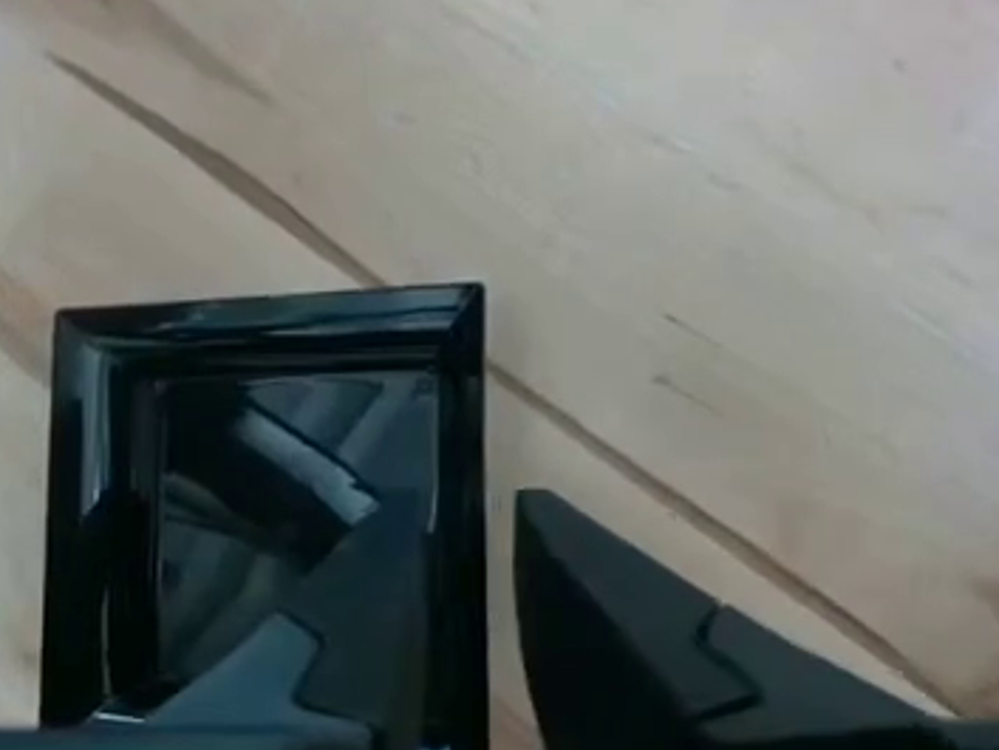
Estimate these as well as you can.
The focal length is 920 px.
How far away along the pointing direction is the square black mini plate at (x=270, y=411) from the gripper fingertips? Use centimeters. 1.9
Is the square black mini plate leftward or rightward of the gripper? left
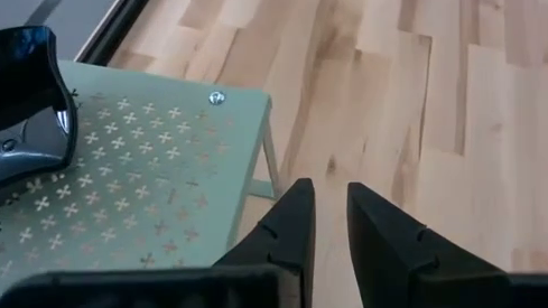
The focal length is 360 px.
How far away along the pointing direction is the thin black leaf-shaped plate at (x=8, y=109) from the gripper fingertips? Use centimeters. 9.4
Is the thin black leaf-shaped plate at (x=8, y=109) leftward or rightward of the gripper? left
